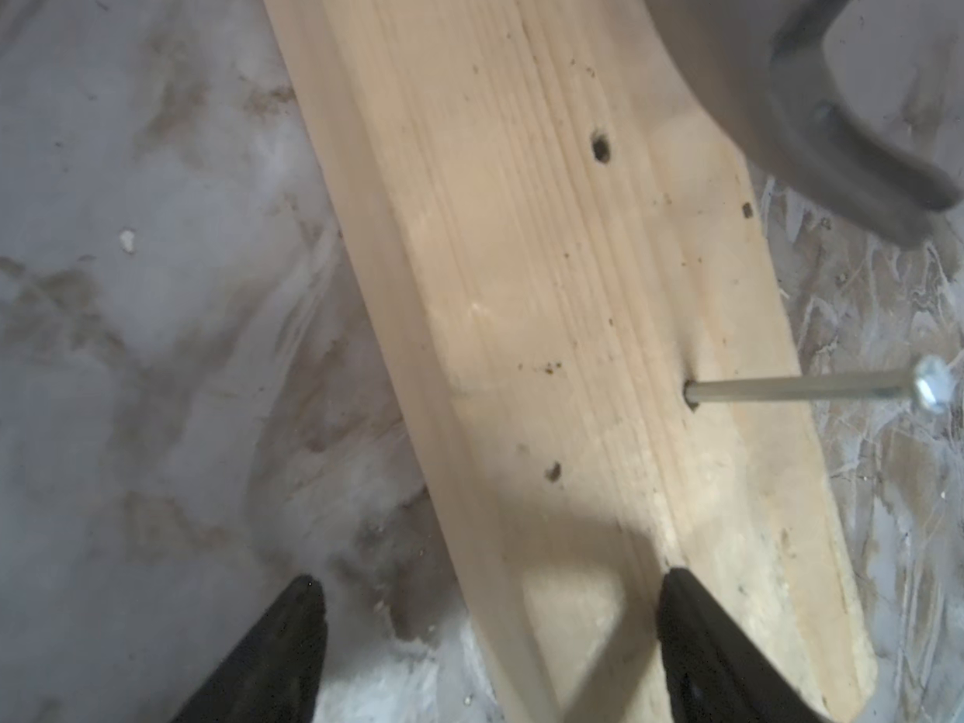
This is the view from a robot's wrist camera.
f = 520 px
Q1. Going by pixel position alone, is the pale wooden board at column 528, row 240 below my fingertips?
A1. No

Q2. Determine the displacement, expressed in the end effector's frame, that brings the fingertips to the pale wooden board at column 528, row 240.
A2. Right: 0.3 in, then up: 2.2 in, then forward: 0.9 in

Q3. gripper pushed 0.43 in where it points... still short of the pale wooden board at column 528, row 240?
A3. Yes

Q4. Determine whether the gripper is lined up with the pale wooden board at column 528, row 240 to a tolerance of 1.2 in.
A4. No

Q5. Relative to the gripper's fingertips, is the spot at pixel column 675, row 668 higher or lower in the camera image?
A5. Lower

